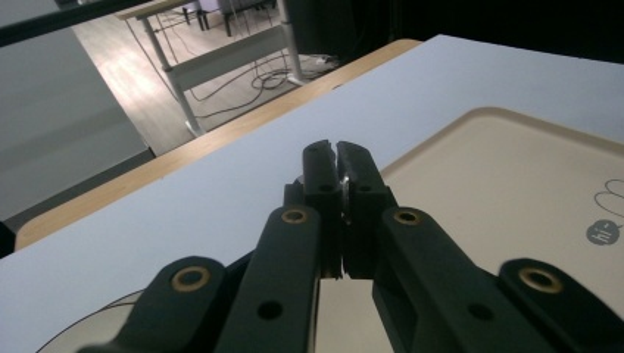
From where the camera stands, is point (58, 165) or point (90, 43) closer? Going with point (58, 165).
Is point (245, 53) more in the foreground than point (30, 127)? No
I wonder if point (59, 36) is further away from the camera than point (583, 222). Yes
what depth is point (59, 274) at I'd estimate 1.1 ft.
